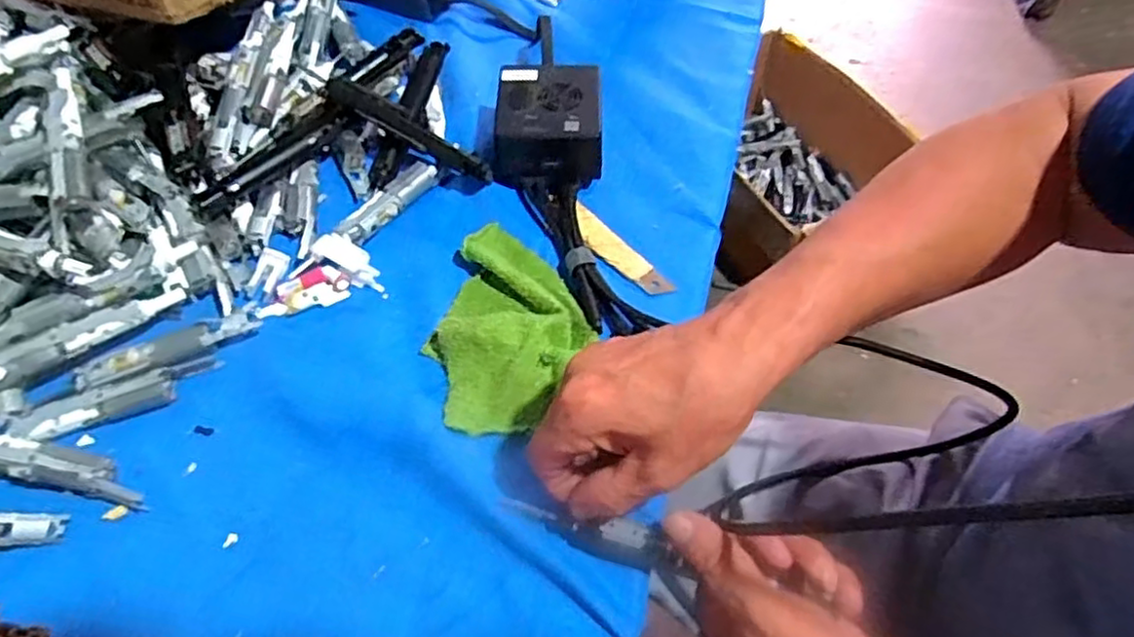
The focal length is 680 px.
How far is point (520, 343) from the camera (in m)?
0.40
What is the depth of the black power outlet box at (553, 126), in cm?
48.7
